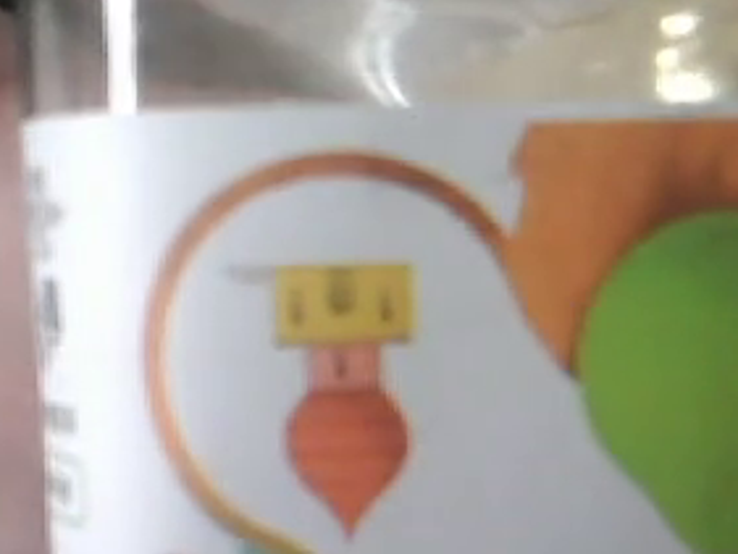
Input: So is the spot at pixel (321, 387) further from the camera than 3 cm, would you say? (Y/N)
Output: Y
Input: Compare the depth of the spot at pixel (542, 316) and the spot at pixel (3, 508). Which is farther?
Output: The spot at pixel (3, 508)
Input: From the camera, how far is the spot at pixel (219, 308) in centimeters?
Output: About 7.6 cm
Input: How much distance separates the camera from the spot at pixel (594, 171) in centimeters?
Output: About 7.4 cm
